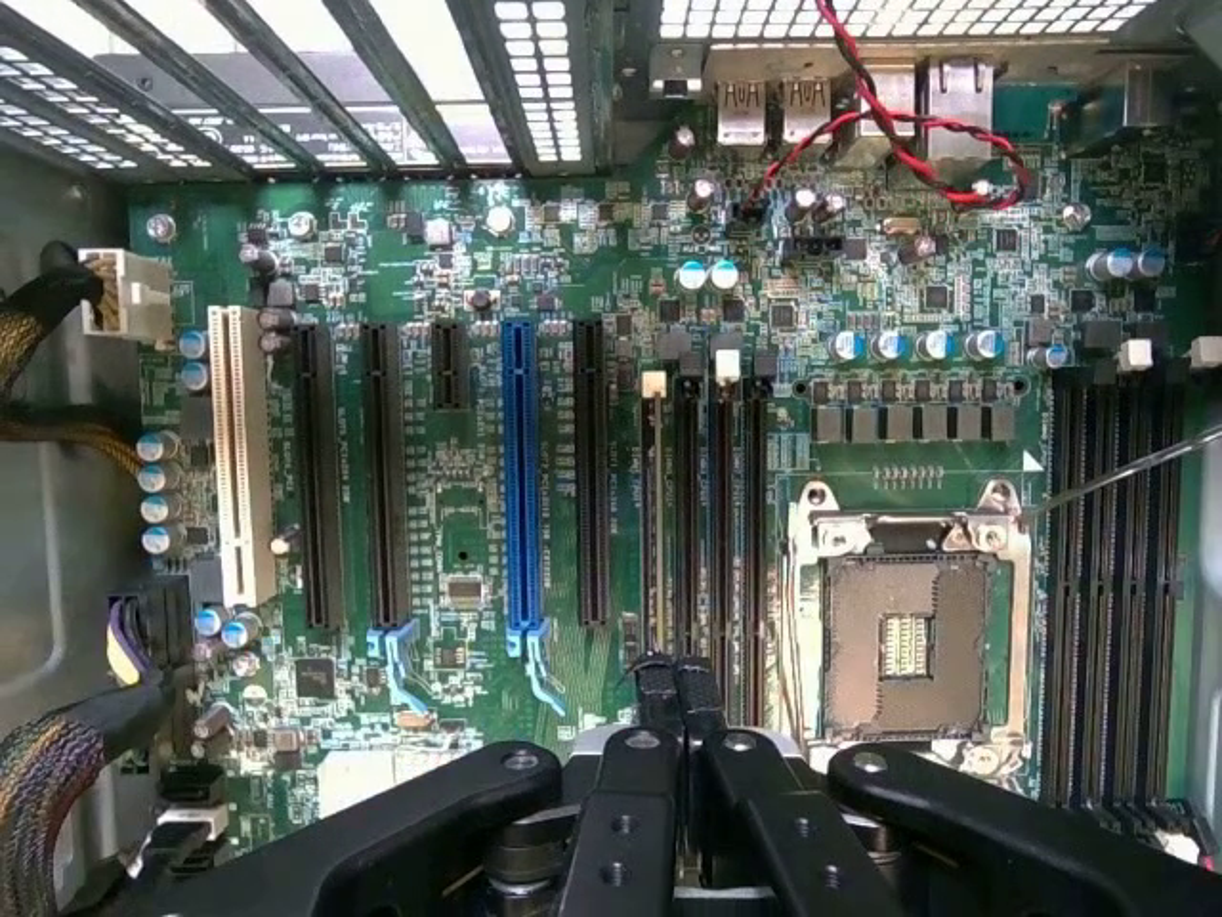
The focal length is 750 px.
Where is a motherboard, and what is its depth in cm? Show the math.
Position in the image: (499, 440)
Endpoints: (147, 495), (1172, 437)
Size in pixels = sqrt((1172 - 147)**2 + (495 - 437)**2) = 1027 px
Real size ~ 30.5 cm
Distance from the camera = focal length * real size / size in pixels = 750 * 30.5 / 1027 = 22.3 cm
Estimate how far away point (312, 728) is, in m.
0.231
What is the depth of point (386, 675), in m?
0.230
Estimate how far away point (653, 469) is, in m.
0.224
